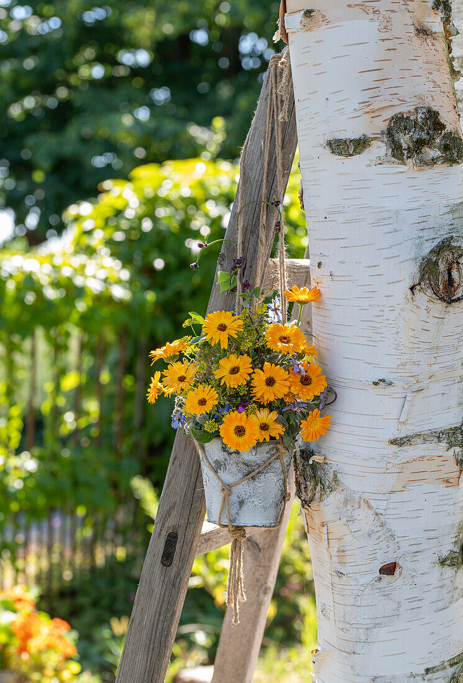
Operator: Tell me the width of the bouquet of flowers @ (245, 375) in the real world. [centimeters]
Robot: 20.9
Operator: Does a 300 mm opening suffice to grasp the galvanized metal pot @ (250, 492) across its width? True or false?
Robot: true
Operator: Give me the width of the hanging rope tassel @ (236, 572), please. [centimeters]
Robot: 1.7
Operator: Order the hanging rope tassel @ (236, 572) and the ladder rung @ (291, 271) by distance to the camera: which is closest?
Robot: hanging rope tassel
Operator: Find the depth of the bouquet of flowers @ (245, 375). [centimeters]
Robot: 108.5
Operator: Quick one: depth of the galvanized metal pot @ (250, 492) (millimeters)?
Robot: 1114
